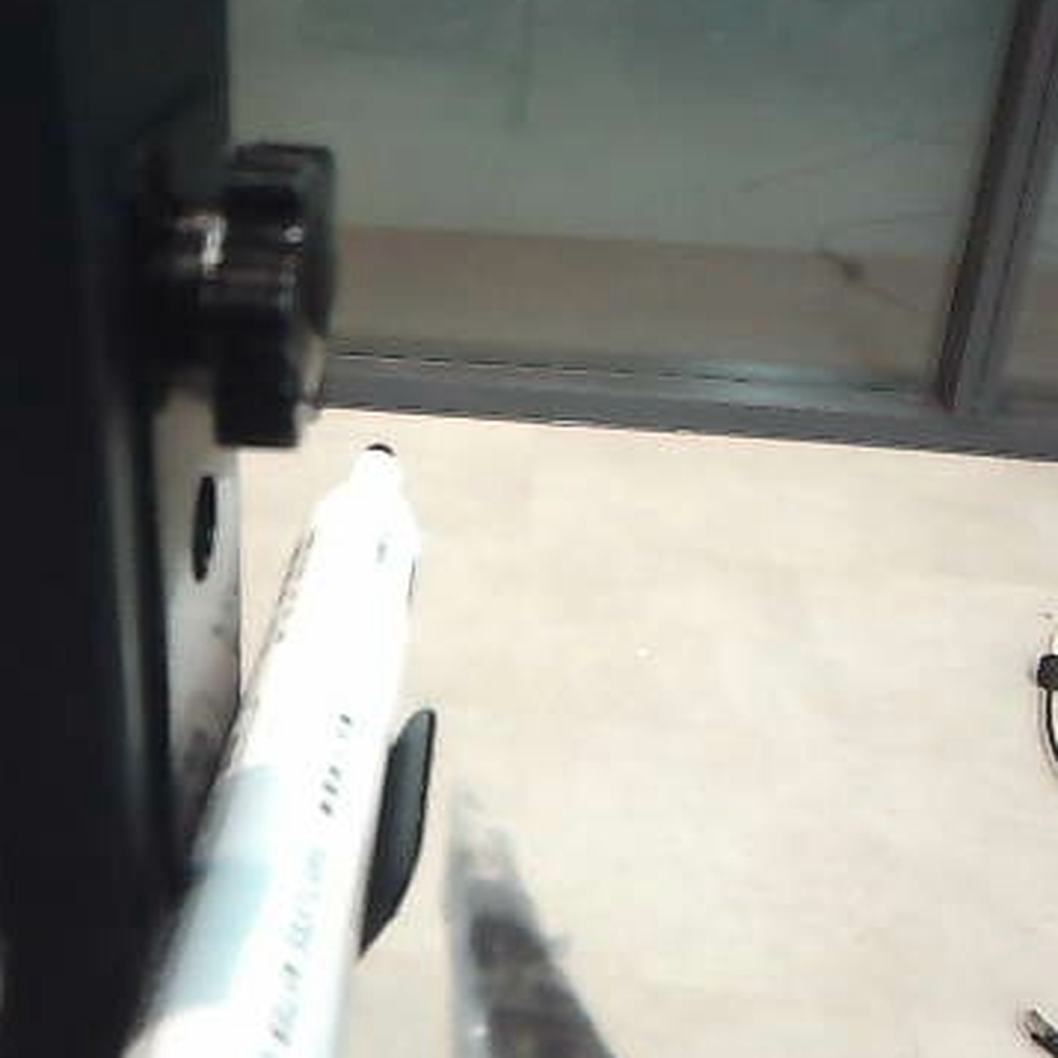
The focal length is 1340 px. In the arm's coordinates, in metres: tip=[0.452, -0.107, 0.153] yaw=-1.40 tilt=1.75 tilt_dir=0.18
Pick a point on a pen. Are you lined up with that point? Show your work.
Pen: pixel (306, 792)
Going straight down, the gripper lands at: (217, 937)
Offset right in the picture ≈ 0.006 m
Offset up in the picture ≈ 0.016 m
Picture right, in the arm's axes = (cos(yaw), sin(yaw)) = (cos(-1.40), sin(-1.40)) = (0.170, -0.985)
Picture up, in the arm's axes = (-sin(yaw), cos(yaw)) = (0.985, 0.170)
Move = offset right × picture right + offset up × picture up = 0.006 × (0.170, -0.985) + 0.016 × (0.985, 0.170) = (0.017, -0.003) m
Goal = tip + move = (0.452, -0.107) + (0.017, -0.003) = (0.469, -0.110) m
Distance to move = √(0.017² + (-0.003)²) = 0.017 m
Lined up (within 0.02 m)? 0.017 < 0.02, so yes
